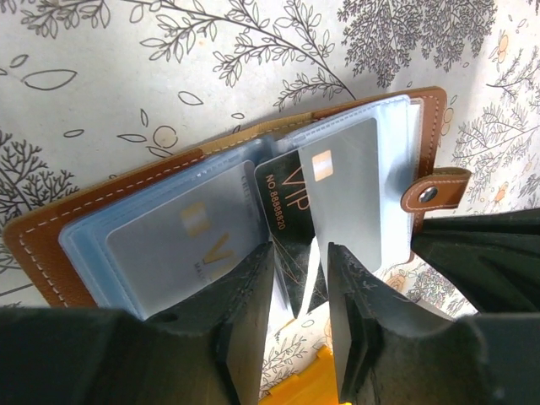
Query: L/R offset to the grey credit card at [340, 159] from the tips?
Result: Right 0.015 m.
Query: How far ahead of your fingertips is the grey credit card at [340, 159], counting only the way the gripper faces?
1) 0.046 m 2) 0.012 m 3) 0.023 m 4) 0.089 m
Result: 3
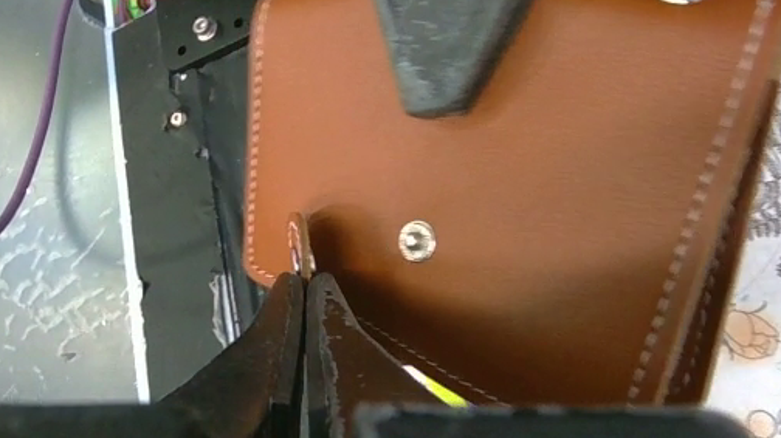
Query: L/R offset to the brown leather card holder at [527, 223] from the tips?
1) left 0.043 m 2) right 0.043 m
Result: 2
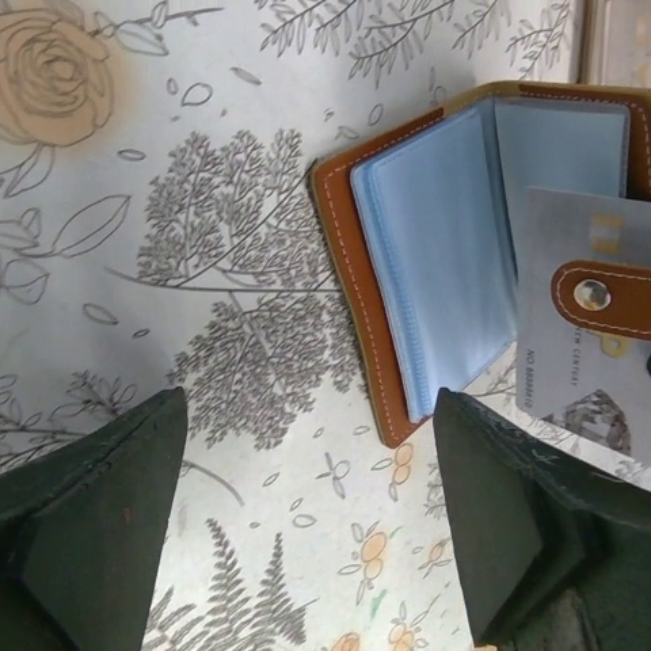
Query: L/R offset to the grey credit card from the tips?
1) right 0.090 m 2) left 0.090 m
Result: 1
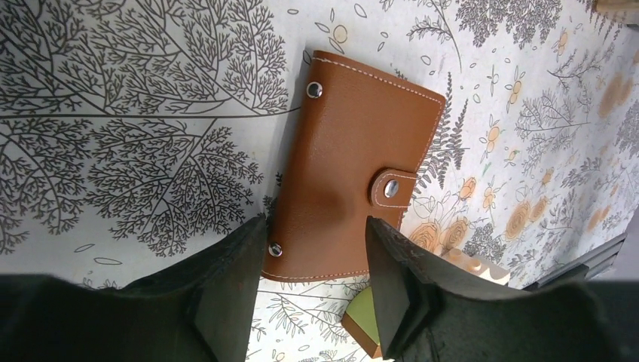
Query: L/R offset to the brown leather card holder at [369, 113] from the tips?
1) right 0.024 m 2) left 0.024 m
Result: 1
